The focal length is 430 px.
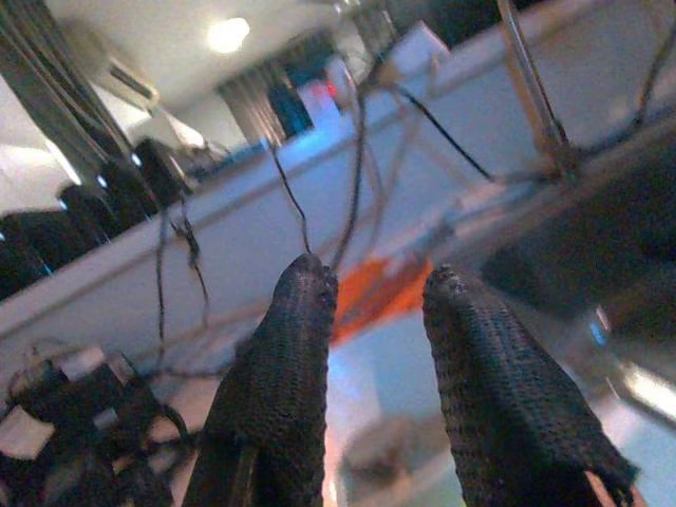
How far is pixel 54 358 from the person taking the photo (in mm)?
584

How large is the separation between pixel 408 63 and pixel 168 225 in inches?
14.88

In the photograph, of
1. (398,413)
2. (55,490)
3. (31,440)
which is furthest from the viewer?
(31,440)

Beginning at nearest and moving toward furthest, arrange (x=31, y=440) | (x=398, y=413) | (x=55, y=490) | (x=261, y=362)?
1. (x=261, y=362)
2. (x=398, y=413)
3. (x=55, y=490)
4. (x=31, y=440)

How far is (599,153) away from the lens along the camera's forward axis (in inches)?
24.44

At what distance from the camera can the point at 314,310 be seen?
0.272 feet

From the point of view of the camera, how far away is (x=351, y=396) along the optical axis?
290mm

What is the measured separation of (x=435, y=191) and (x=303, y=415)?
58.7 cm

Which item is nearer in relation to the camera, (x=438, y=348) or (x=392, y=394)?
(x=438, y=348)

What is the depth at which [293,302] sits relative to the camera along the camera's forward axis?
0.268 feet

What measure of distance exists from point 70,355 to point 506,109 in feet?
2.290

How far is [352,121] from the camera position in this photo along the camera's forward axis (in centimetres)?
56.0

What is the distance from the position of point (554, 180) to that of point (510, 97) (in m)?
0.133

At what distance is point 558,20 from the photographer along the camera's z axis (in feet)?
1.878

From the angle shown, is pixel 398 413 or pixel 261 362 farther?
pixel 398 413

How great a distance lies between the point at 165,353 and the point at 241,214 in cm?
22.5

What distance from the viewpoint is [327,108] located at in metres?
0.614

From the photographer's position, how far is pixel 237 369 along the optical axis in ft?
0.222

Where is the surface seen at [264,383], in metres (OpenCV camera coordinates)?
(-0.011, 0.019, 0.063)

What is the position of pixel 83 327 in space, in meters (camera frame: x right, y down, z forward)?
(-0.363, 0.097, 0.595)

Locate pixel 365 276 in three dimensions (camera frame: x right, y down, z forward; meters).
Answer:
(0.030, 0.020, 0.496)

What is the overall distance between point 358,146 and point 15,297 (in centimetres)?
50.2

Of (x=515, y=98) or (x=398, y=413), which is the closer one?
(x=398, y=413)
